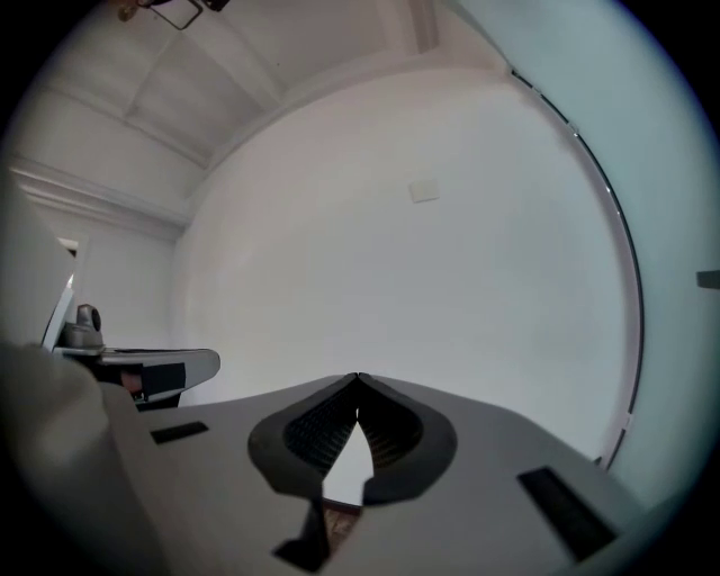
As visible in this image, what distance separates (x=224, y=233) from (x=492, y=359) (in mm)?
1437

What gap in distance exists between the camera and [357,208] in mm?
605

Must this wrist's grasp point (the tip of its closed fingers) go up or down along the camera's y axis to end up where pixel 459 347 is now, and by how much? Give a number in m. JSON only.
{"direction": "down", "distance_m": 0.124}

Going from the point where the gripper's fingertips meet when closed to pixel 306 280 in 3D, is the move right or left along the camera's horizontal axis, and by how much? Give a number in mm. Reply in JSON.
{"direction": "left", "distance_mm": 200}

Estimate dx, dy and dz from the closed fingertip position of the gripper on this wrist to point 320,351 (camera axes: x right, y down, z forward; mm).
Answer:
(-141, 176, 494)

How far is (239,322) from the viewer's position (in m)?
0.745

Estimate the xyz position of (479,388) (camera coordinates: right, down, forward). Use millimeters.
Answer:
(384, 318, 434)

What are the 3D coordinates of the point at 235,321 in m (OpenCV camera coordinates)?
(-0.637, 0.162, 0.754)

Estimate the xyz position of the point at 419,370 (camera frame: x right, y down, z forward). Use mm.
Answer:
(188, 258, 497)

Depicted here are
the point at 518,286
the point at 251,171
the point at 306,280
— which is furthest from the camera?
the point at 251,171

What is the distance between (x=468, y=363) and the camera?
0.454 m

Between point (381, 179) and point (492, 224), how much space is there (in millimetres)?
429

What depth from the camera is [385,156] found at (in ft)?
1.934

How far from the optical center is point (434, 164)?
0.529 metres

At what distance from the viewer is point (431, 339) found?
496mm

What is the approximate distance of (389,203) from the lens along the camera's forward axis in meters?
0.570

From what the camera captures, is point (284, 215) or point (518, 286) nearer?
point (518, 286)

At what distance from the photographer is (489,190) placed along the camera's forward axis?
18.31 inches

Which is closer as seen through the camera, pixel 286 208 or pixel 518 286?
pixel 518 286

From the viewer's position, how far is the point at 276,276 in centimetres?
69.1

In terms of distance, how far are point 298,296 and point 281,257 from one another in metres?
0.198

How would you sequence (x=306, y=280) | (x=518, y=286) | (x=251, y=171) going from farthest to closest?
(x=251, y=171) > (x=306, y=280) > (x=518, y=286)

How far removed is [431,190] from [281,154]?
33.93 inches

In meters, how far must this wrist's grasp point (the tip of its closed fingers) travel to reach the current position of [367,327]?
0.458

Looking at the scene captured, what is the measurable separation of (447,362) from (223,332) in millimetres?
1078

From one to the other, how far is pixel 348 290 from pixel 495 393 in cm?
61.0

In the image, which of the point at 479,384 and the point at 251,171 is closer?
the point at 479,384
